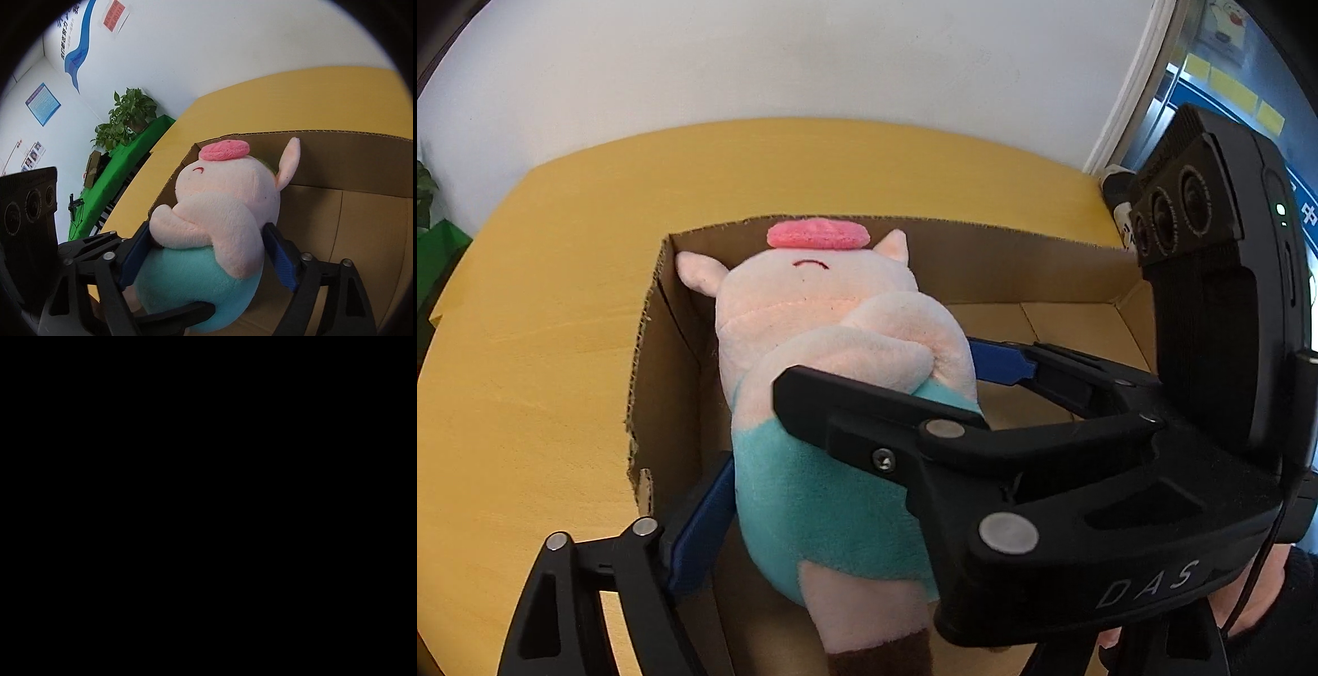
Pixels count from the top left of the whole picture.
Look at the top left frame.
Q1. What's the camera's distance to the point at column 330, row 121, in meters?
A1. 0.20

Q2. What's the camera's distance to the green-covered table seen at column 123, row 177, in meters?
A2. 0.86

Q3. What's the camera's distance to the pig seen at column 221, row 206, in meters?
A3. 0.09

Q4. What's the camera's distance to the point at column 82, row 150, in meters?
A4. 1.61

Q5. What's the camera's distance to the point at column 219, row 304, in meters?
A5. 0.07

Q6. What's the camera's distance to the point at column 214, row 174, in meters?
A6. 0.11

